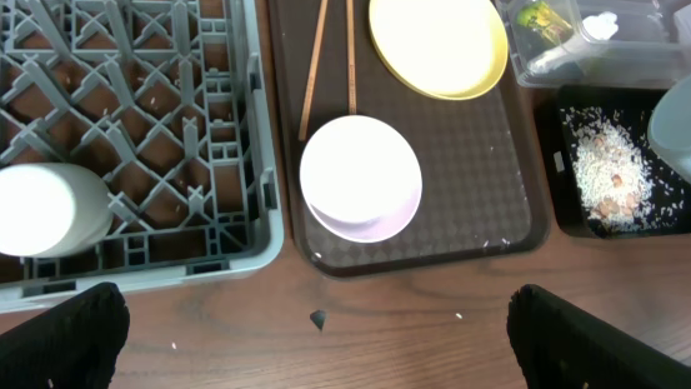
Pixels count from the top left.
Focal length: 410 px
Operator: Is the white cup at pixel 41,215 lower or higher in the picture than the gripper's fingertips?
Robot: Higher.
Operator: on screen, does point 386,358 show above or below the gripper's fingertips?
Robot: Below.
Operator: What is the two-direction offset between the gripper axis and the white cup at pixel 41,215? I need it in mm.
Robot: 168 mm to the left, then 66 mm down.
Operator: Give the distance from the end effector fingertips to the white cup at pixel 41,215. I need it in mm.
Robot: 228 mm.
